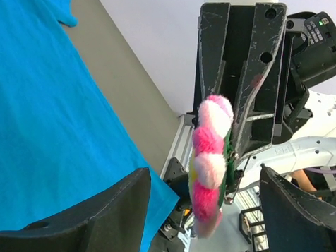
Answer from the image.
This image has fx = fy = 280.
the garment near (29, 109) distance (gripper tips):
0.291 m.
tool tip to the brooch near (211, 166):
0.045 m.
